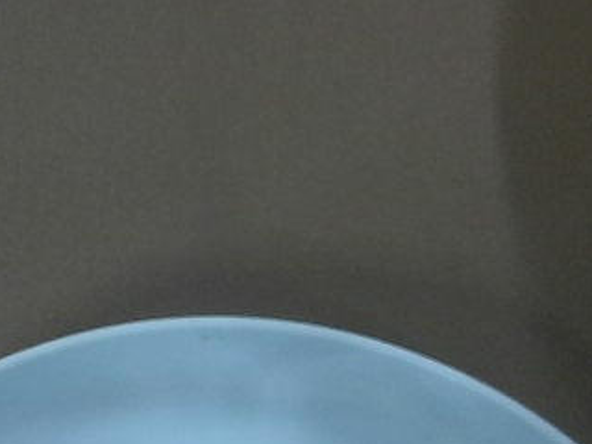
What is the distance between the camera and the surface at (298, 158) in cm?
16.6 cm.
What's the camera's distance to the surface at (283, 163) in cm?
16.5 cm.
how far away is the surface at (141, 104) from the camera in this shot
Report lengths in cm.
16.5 cm.
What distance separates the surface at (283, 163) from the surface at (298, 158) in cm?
0.3 cm.
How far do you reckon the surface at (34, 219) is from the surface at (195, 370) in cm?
4.4 cm.
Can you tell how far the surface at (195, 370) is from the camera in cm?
14.8 cm.
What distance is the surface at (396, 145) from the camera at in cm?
16.7 cm.
